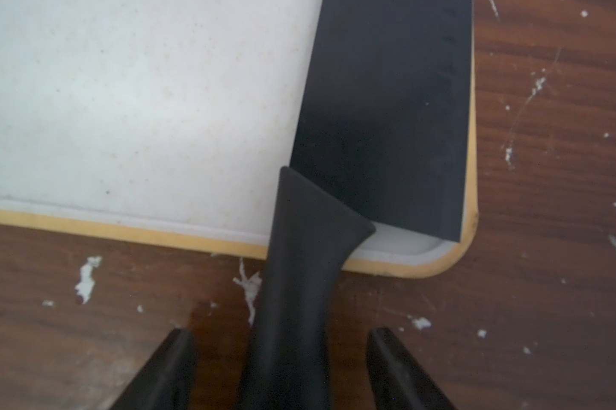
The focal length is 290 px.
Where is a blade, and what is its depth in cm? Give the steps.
Pixel: (380, 143)
Endpoints: (309, 66), (470, 78)
Span in the image = √((470 - 309)² + (78 - 66)²) = 161 px
True span ≈ 6.8 cm
Distance from the camera = focal length × true span / span in the image = 290 × 6.8 / 161 = 12.2 cm
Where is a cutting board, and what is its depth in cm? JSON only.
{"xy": [78, 60], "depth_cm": 11.6}
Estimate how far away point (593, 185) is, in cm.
12.1
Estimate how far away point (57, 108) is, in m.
0.11
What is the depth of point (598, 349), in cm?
10.7
